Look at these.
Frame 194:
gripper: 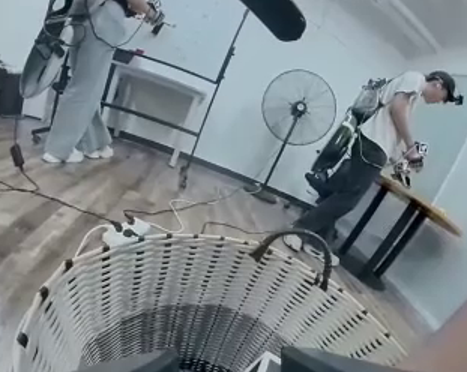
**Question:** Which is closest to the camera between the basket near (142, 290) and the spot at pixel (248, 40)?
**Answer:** the basket near (142, 290)

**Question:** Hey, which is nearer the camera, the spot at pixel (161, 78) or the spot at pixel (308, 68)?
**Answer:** the spot at pixel (161, 78)

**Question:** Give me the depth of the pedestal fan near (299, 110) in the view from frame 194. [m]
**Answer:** 2.39 m

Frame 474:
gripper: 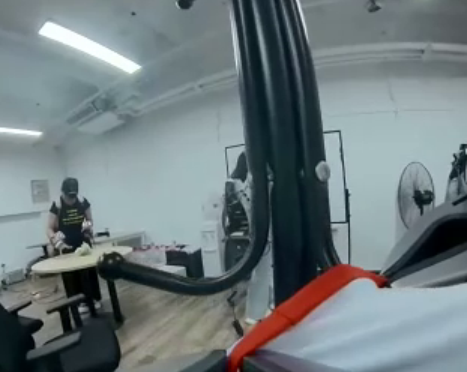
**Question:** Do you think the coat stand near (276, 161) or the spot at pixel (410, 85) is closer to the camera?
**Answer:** the coat stand near (276, 161)

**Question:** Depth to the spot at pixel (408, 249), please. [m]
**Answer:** 0.15 m

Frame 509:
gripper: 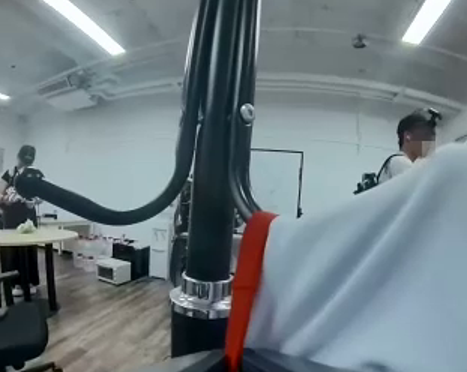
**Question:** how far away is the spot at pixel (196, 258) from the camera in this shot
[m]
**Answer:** 0.14 m

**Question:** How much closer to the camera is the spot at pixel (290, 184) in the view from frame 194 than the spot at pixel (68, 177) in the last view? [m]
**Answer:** 0.74 m

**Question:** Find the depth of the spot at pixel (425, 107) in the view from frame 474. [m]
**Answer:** 2.52 m

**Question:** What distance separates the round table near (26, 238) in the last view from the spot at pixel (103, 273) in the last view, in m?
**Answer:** 1.35 m

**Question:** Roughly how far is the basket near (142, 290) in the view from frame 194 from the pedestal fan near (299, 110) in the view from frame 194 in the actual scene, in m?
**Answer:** 2.46 m

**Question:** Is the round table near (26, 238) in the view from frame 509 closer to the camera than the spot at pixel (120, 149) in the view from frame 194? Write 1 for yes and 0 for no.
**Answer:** 1

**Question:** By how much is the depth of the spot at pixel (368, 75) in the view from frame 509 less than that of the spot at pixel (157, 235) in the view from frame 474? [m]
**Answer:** 0.79 m

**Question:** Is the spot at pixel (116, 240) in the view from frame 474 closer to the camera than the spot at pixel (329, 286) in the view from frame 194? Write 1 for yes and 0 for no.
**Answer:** 0

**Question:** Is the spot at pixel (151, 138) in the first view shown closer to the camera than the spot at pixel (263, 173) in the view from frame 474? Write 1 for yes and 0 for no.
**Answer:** 0

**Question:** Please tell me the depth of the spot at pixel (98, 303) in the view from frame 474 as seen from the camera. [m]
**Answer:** 2.26 m

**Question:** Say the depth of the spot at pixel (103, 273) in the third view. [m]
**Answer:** 2.56 m

